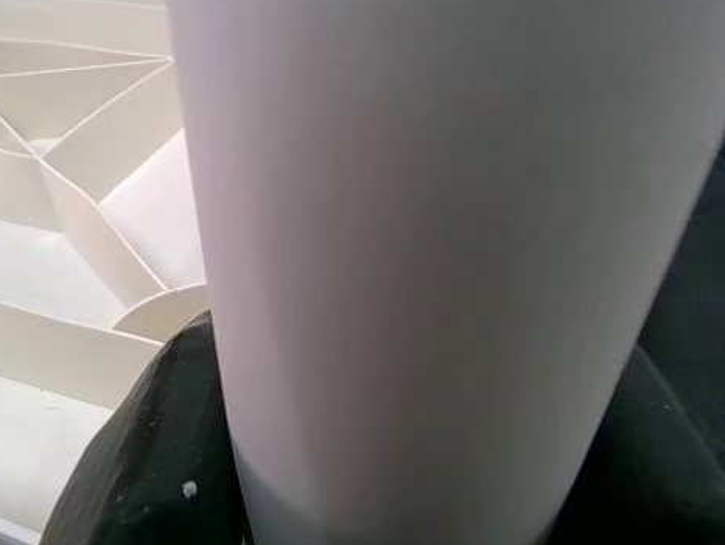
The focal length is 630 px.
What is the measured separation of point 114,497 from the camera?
0.180 ft

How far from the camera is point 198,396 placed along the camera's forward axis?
0.063 metres

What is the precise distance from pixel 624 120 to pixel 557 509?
0.037 m

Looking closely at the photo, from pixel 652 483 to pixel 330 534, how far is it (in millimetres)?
29

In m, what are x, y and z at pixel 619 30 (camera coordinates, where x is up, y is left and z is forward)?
(0.016, -0.017, 0.042)

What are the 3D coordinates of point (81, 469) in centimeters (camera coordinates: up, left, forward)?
(-1.9, 2.7, 5.9)

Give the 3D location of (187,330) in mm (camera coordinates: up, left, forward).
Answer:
(-7, 20, 72)

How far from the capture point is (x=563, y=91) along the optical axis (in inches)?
1.73

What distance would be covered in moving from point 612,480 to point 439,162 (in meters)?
0.034

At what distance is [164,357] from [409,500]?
0.031 metres

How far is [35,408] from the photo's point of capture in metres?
0.147

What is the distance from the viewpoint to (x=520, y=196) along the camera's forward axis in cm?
4.8

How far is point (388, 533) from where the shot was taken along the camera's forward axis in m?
0.056

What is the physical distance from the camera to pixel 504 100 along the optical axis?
4.4cm

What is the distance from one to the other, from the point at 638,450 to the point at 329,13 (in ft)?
0.152

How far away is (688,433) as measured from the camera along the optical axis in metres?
0.060

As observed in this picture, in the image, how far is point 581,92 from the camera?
0.044 m
